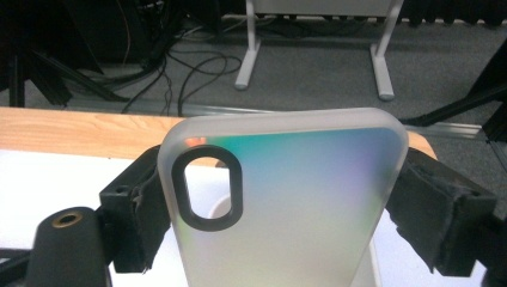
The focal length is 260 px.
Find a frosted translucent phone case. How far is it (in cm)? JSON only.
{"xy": [313, 162], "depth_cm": 7.2}
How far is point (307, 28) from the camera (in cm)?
179.5
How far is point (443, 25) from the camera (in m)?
1.74
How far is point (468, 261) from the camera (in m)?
0.07
